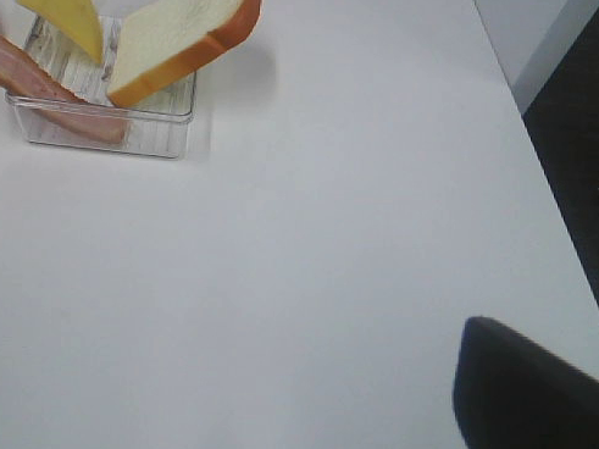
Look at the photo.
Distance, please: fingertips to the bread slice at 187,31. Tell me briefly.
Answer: About 36.2 cm straight-line.
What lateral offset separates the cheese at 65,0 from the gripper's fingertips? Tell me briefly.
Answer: Around 11.5 cm left.
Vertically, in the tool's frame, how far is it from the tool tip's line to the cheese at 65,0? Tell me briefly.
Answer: 4.4 cm up in the tool frame.
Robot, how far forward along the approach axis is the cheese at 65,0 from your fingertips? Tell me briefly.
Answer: 42.7 cm more.
